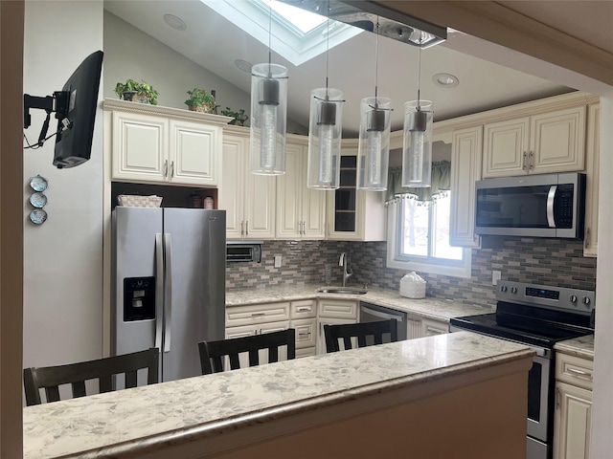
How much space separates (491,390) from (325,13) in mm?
1416

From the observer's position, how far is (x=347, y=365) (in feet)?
4.73

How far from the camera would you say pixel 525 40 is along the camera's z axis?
1385 millimetres

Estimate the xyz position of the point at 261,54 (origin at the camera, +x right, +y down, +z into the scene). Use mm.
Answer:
(-367, -1440, 3537)

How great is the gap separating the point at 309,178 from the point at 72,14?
2634 mm

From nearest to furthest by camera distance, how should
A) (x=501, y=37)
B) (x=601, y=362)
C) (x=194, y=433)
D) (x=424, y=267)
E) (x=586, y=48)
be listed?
(x=194, y=433)
(x=501, y=37)
(x=586, y=48)
(x=601, y=362)
(x=424, y=267)

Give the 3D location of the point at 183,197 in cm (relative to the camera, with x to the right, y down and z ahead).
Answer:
(-108, -28, 378)

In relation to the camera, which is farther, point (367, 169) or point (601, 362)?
point (601, 362)

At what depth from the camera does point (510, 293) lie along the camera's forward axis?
3.21 metres

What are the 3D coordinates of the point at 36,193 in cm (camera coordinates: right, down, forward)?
(-181, -24, 288)

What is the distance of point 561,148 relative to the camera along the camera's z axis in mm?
2750

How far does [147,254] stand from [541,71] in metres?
2.52

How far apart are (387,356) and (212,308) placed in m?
1.94

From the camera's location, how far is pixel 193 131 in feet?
11.3

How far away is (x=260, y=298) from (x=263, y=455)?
104 inches

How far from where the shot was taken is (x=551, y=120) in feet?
9.23

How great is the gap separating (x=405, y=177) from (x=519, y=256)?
219cm

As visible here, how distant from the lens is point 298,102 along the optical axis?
13.5 feet

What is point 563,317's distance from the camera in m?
2.88

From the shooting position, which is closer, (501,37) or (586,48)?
(501,37)

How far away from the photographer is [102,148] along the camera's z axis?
311 cm

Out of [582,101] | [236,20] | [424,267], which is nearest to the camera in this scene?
[582,101]

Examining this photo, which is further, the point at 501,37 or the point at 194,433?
the point at 501,37
